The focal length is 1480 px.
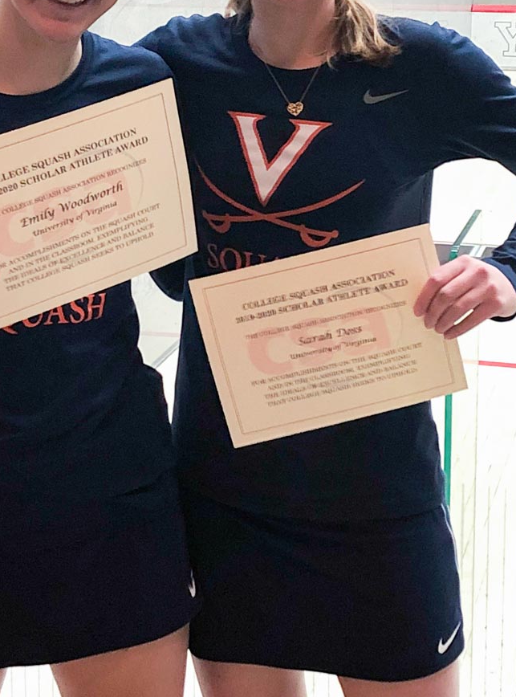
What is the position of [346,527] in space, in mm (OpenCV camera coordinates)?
(85, 171, 1435)

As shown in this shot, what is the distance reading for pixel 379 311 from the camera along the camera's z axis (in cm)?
138

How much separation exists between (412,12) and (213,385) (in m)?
5.61

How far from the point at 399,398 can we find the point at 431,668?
280 mm

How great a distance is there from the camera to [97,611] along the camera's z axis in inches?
53.9

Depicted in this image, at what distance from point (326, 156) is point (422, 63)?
131 mm

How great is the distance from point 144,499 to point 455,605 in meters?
0.35

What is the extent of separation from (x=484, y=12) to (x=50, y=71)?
7.51m

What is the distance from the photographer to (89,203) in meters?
1.33

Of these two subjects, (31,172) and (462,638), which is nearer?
(31,172)

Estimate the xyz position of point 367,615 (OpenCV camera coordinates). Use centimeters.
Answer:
(11, 26, 146)

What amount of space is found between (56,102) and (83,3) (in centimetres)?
10

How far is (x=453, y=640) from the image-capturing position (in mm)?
1498

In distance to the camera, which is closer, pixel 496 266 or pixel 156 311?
pixel 496 266

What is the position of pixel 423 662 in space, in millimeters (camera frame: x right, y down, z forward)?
(161, 305, 1469)

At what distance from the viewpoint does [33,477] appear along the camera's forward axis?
1.33 meters

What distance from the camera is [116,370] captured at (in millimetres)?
1360

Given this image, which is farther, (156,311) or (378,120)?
(156,311)

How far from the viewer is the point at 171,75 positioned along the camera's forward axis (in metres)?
1.38

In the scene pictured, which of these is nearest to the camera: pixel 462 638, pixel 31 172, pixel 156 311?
pixel 31 172

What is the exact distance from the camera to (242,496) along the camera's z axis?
1436 millimetres

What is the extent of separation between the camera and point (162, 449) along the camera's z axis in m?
1.40

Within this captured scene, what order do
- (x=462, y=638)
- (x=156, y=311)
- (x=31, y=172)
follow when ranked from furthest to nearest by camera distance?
(x=156, y=311)
(x=462, y=638)
(x=31, y=172)
